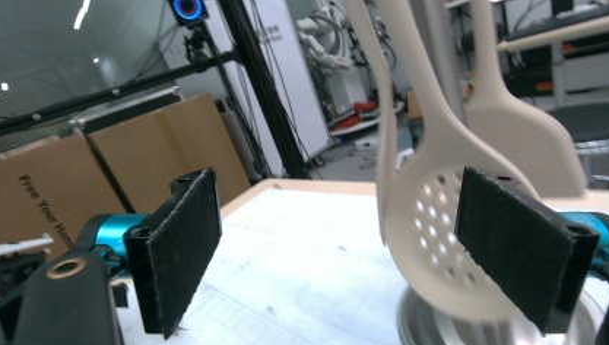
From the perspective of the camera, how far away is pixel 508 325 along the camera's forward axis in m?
0.232

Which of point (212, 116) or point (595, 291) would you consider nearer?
point (595, 291)

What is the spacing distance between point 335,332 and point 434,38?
0.855 ft

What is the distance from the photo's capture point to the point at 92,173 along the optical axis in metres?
1.683

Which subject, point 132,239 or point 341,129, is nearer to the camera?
point 132,239

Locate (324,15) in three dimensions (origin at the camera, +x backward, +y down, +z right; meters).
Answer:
(-2.778, -1.379, 0.179)

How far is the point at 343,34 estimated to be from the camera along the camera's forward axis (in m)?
2.815

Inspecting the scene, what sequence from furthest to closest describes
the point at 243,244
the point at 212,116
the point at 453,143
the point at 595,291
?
the point at 212,116
the point at 243,244
the point at 595,291
the point at 453,143

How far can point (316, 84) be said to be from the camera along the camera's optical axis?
2957mm

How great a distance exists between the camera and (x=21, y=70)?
81.16 inches

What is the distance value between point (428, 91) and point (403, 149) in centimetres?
214.1

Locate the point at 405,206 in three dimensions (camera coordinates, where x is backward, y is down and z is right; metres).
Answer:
(-0.220, 0.024, 0.070)

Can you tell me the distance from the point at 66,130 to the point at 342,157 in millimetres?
1848

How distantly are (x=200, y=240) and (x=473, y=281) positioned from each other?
0.585 ft

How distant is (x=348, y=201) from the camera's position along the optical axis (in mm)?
531

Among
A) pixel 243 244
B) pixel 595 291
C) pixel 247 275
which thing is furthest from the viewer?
pixel 243 244

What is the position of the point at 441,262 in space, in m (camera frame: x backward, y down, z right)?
(-0.209, 0.059, 0.091)

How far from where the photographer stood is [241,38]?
4.621 ft

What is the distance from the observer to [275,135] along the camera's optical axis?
1548mm

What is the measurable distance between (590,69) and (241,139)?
1.958 meters

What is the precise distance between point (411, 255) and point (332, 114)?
2998 millimetres

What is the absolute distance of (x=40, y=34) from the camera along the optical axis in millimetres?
2120

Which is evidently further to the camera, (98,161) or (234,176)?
(234,176)
